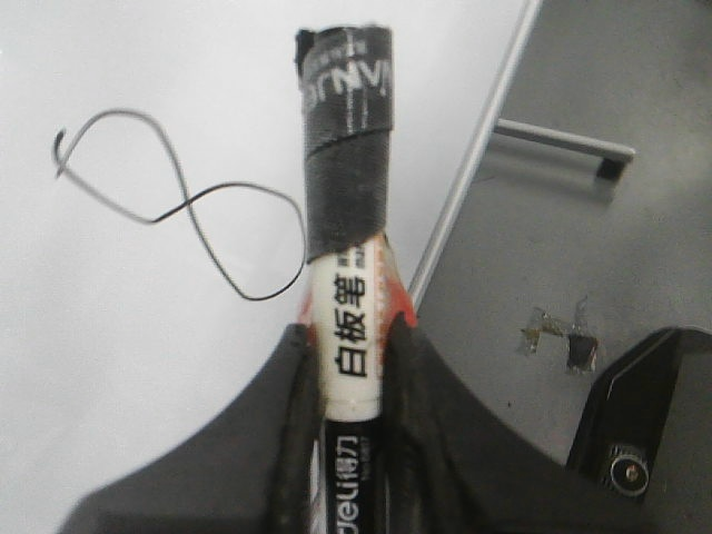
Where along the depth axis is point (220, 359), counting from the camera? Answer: 33.8 cm
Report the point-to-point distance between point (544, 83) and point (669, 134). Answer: 31.7 cm
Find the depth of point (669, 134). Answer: 125.4 cm
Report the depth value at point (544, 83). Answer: 140.1 cm
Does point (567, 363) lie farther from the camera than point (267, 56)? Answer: yes
